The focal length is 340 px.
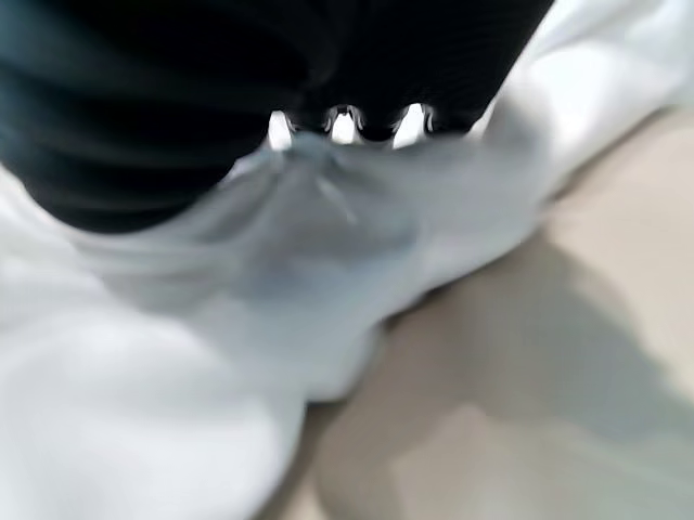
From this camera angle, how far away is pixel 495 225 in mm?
138

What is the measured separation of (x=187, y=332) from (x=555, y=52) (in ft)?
0.682

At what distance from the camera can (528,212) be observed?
0.477 ft

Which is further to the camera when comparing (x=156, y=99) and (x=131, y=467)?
(x=131, y=467)

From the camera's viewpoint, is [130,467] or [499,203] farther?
[499,203]

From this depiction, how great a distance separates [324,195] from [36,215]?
79mm

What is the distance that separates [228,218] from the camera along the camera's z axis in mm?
80

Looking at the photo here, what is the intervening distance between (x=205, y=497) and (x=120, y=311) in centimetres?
5.6

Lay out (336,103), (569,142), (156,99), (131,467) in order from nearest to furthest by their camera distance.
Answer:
(156,99)
(336,103)
(131,467)
(569,142)

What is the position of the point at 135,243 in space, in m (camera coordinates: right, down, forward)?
(-0.043, -0.008, 0.076)

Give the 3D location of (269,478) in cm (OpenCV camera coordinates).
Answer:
(-1.7, 5.6, 9.6)

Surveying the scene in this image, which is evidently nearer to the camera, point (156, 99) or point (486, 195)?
point (156, 99)

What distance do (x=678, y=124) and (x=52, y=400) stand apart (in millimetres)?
332

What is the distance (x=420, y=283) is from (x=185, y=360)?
0.085 metres

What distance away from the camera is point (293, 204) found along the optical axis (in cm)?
8.6

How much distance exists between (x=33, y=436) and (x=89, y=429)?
1.5cm

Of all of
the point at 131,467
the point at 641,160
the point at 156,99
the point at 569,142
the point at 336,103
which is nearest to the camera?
the point at 156,99

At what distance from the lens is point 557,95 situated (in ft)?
0.518

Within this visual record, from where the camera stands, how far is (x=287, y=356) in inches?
3.74

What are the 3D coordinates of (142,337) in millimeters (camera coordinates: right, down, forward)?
(-53, 17, 98)

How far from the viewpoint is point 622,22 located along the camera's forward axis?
16.0 cm

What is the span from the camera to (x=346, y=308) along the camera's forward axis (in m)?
0.105

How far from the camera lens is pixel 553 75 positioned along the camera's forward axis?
0.162 meters
